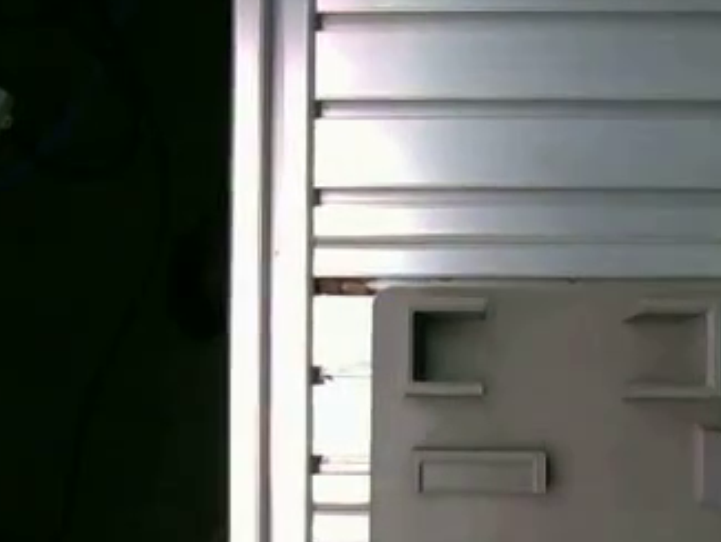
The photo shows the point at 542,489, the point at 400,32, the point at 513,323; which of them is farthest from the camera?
the point at 400,32

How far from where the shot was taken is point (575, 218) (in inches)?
15.40

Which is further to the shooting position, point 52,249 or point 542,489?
point 52,249

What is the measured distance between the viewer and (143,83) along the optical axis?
4.207 feet

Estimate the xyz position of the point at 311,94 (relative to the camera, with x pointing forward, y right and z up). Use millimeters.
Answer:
(413, -21, 78)

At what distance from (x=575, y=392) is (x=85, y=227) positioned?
1.01 metres

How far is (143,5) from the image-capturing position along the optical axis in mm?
1298

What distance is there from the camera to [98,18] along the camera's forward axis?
130.1cm

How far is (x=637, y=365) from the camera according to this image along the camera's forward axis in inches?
14.65

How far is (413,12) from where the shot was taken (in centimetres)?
41.2

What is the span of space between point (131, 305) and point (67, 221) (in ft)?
0.49

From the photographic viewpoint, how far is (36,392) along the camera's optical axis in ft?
4.09

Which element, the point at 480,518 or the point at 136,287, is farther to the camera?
the point at 136,287

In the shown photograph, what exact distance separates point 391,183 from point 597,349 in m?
0.12

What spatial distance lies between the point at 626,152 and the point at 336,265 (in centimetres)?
13.9

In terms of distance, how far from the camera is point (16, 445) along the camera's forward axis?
1.24 m

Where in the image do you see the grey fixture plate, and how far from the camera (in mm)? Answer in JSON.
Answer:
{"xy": [604, 414], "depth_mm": 371}

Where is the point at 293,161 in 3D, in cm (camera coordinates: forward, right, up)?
(40.7, -2.9, 4.8)

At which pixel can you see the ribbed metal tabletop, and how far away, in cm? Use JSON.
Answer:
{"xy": [646, 83], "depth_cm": 39.6}
